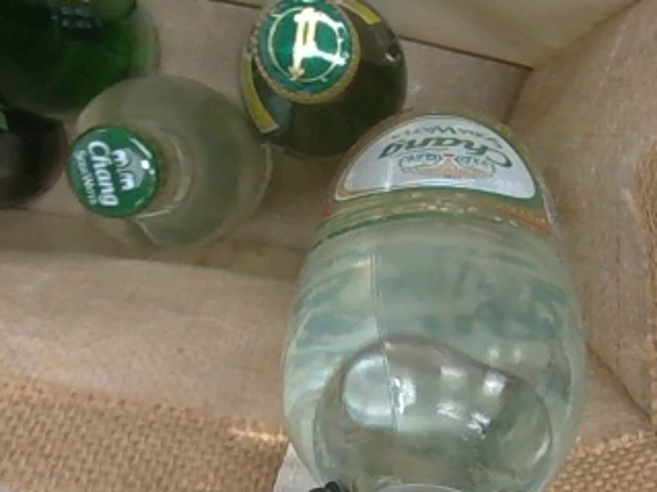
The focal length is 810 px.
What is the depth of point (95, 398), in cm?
17.8
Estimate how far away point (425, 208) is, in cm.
16.0
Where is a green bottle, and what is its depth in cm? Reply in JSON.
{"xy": [15, 11], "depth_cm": 26.1}
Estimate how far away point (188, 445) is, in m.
0.18
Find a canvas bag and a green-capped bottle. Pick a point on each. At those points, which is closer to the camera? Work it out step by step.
Canvas bag: pixel (15, 353), depth ≈ 18.2 cm
Green-capped bottle: pixel (165, 157), depth ≈ 25.1 cm
Compare the depths: 18.2 < 25.1
Answer: canvas bag
